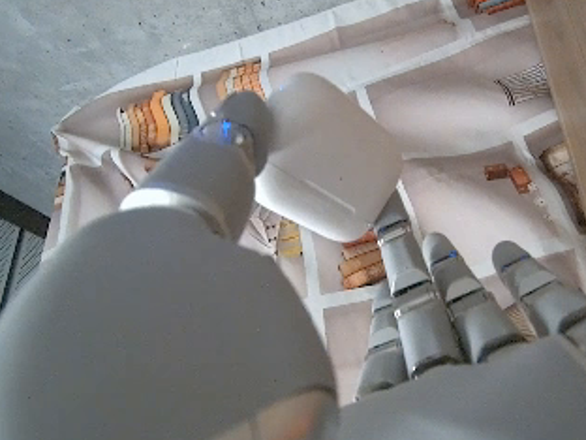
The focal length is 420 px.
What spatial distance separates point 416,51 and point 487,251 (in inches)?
14.16

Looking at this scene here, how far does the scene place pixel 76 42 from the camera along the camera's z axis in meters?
1.04

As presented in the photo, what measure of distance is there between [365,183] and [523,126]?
0.57m

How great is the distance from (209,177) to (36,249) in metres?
1.77

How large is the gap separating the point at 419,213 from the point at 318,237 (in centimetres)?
15.2

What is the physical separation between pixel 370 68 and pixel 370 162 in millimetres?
643

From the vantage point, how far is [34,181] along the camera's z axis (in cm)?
150.9

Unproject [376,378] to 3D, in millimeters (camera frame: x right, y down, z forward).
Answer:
(25, 43, 118)

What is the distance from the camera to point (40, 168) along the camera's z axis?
4.738 feet

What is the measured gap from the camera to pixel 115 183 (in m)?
0.84

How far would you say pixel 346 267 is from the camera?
574 mm

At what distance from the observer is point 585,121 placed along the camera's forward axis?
18.54 inches

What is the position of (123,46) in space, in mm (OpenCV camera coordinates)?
(-357, -345, 1042)

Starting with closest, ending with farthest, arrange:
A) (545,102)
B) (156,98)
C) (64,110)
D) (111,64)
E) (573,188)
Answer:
(573,188), (545,102), (156,98), (111,64), (64,110)

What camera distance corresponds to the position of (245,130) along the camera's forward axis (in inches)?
4.44

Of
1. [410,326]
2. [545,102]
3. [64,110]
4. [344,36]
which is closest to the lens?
[410,326]

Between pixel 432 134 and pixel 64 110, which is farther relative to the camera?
pixel 64 110

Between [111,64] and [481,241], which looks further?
[111,64]

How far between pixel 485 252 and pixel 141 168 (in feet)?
1.94

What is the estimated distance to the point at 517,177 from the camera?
0.56 metres

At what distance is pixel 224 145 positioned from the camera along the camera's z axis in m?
0.10

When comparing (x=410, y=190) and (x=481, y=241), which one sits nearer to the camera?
(x=481, y=241)

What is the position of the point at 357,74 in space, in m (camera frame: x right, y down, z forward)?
(0.118, -0.231, 0.742)
